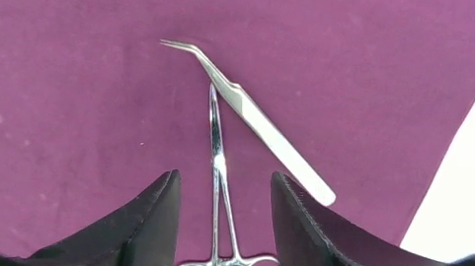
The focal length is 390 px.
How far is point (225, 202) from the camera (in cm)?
20.2
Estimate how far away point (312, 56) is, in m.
0.184
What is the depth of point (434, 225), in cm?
22.0
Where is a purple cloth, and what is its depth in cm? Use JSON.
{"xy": [47, 102], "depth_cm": 17.9}
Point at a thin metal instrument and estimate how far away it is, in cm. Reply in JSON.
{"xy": [232, 92], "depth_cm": 18.3}
